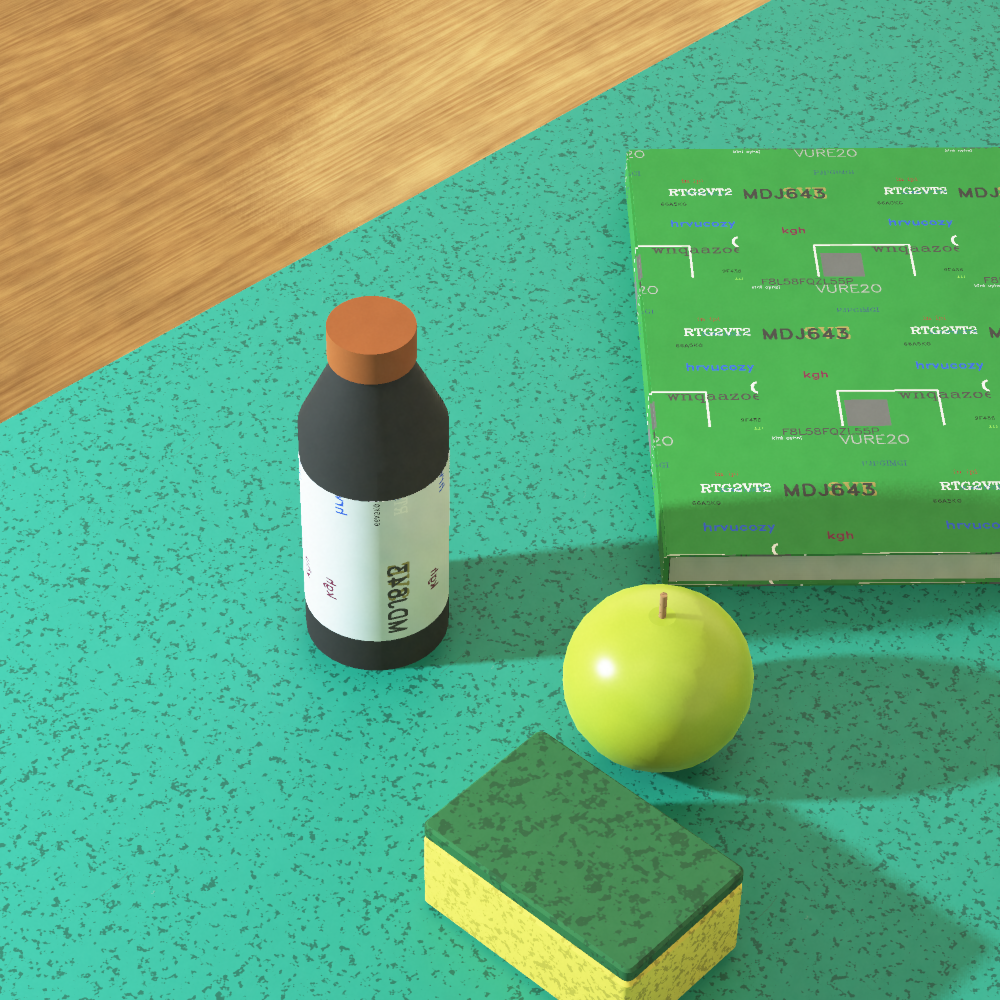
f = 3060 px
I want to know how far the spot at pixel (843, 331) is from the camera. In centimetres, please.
119.8 cm

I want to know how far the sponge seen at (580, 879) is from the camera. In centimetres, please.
96.6 cm

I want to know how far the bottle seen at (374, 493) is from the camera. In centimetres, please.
102.5 cm

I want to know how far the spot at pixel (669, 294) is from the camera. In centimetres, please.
121.3 cm

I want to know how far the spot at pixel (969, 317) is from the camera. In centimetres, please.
120.5 cm

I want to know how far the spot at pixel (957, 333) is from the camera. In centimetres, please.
119.8 cm

